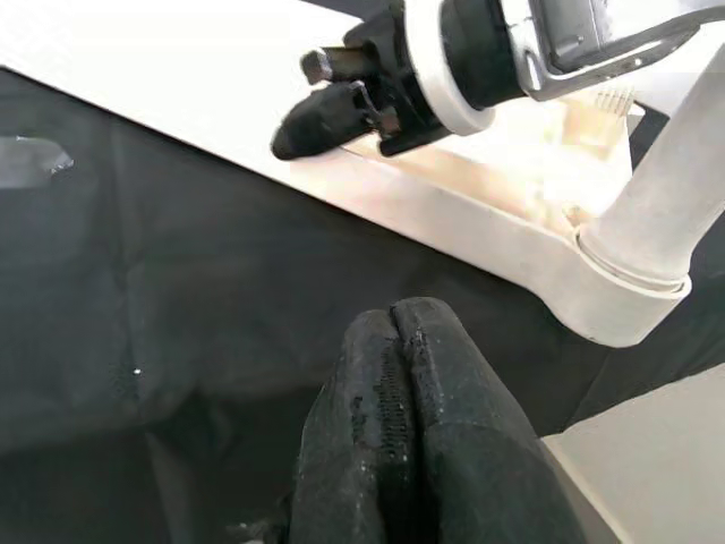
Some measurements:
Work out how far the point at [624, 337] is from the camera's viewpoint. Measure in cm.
27.6 cm
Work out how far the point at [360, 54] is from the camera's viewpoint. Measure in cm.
21.2 cm
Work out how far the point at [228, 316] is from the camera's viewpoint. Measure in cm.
25.2 cm
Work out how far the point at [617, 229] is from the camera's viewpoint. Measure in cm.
24.9 cm
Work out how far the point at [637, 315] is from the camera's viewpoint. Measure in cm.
25.9 cm
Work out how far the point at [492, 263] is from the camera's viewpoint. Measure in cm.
29.9 cm
